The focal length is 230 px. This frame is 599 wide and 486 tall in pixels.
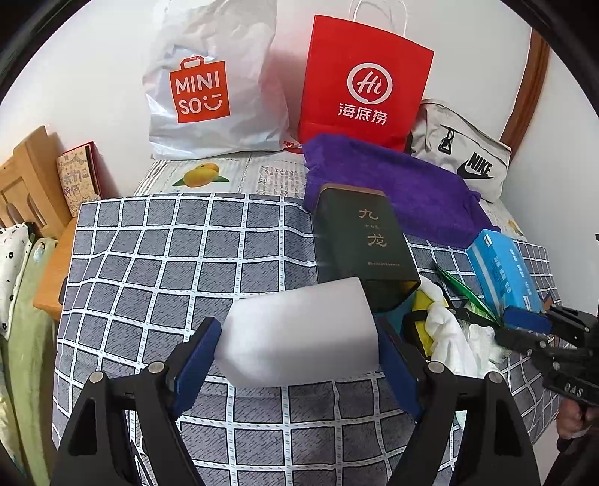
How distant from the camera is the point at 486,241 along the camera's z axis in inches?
9.78

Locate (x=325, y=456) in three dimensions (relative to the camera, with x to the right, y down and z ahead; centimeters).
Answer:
(2.2, 15.1, 12.7)

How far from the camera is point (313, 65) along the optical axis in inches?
11.29

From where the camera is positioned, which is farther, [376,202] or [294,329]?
[376,202]

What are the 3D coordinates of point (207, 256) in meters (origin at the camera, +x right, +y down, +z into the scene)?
(-0.093, -0.003, 0.228)

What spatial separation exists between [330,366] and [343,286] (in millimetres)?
46

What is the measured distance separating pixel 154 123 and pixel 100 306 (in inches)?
11.57

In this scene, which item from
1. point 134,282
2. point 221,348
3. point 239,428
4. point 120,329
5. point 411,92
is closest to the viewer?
point 221,348

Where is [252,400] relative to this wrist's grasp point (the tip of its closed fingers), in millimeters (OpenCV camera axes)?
(-34, 75, 23)

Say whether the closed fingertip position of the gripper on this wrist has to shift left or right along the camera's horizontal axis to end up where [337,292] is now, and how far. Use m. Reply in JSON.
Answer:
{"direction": "right", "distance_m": 0.023}

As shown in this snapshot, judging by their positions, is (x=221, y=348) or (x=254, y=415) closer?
(x=221, y=348)

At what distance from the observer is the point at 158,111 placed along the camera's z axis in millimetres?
258

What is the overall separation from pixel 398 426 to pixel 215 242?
259mm

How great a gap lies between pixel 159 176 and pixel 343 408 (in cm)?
40.1

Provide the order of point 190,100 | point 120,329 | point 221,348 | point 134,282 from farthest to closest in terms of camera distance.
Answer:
point 190,100
point 134,282
point 120,329
point 221,348

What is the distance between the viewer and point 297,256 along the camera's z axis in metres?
0.240

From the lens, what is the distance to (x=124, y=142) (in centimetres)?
41.6

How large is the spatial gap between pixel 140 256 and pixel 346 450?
0.277m

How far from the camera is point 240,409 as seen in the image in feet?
0.479

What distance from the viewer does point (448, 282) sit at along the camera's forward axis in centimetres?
25.4

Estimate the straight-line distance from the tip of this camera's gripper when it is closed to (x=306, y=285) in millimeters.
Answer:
97

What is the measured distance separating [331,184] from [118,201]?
10.77 inches

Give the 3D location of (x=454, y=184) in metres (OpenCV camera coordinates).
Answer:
(0.341, -0.162, 0.389)

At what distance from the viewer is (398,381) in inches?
2.95

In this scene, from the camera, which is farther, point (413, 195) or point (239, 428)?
point (413, 195)

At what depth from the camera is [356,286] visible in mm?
123

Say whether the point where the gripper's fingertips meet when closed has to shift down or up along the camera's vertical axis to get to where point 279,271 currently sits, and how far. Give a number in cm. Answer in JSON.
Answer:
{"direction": "up", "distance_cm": 2.4}
